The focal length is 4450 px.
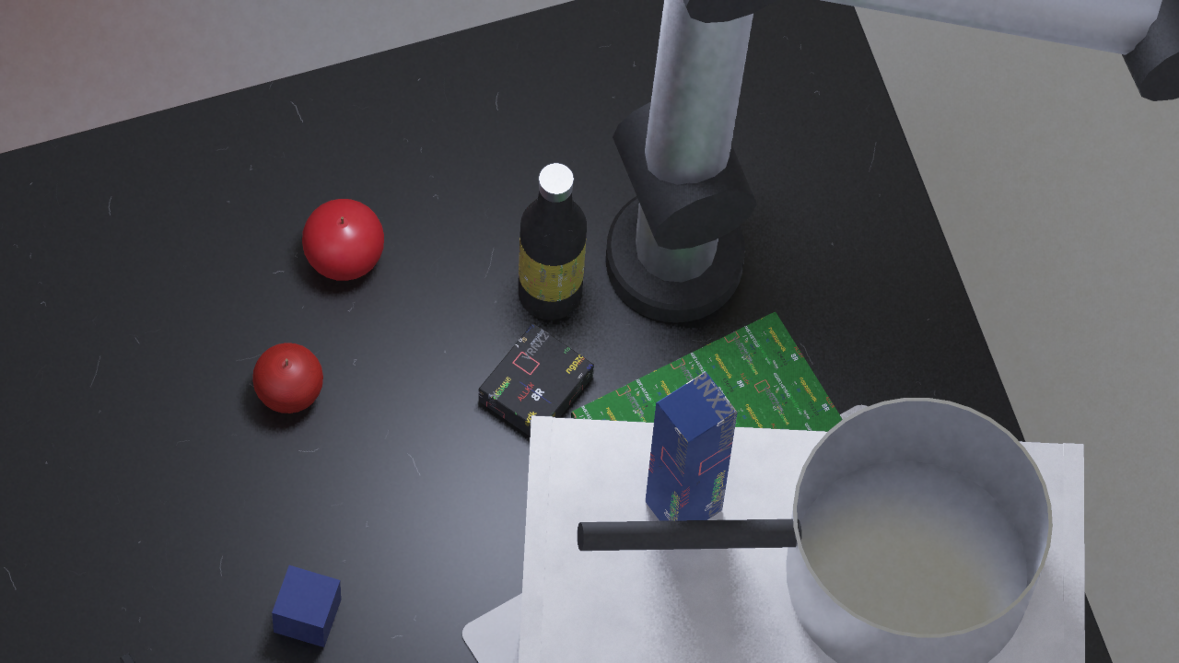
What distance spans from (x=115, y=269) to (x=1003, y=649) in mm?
1046

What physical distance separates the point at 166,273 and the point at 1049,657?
40.90 inches

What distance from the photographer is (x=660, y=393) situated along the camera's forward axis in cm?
407.2

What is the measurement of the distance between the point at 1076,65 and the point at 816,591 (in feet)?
6.009

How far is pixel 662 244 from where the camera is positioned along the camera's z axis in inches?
156.62

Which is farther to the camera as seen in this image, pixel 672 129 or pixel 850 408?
pixel 850 408

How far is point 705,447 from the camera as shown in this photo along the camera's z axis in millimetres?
3380

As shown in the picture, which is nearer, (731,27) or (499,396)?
(731,27)

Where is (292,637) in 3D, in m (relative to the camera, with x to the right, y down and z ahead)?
(-0.266, 0.274, 3.987)

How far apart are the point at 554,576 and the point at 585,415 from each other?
22.29 inches

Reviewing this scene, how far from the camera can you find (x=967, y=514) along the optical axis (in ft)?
11.601

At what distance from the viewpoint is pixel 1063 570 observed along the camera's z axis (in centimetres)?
352.3

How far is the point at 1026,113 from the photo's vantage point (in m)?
5.092

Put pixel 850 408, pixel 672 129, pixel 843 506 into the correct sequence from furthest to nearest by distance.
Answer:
pixel 850 408 > pixel 672 129 > pixel 843 506

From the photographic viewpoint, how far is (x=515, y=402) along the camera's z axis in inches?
159.82

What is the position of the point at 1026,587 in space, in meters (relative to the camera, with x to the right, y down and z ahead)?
(0.333, 0.196, 3.391)

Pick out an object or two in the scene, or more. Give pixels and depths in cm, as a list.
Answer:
- block (306, 606): 394.9 cm
- pot (894, 535): 352.6 cm

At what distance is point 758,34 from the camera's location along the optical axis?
426.2 centimetres
